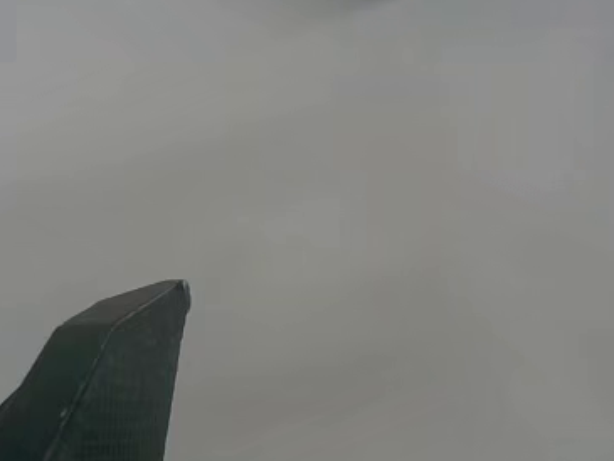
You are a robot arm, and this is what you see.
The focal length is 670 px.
Say the depth of point [115, 345]. (Unit: centimetres) A rough figure will do. Digits only. -> 7
Of point [74, 404] and point [153, 328], which one is farther from the camera? -> point [153, 328]
Need depth of point [162, 450] from the camera. (Unit: centimetres) A rough figure will do. Digits only. -> 9
How far back from the lens is point [143, 406]? (Unit: centimetres) A rough figure will do. Digits only. -> 8
Measure how far point [162, 450] and point [115, 345] are from each other. (Unit: centimetres) A rough figure will do. Digits only. -> 2
Distance of point [96, 330] from the lens? (Unit: centimetres) A rough figure will do. Digits only. -> 7
Looking at this photo, what's the depth of point [123, 419]? (Unit: centimetres) A rough figure will do. Digits only. -> 7
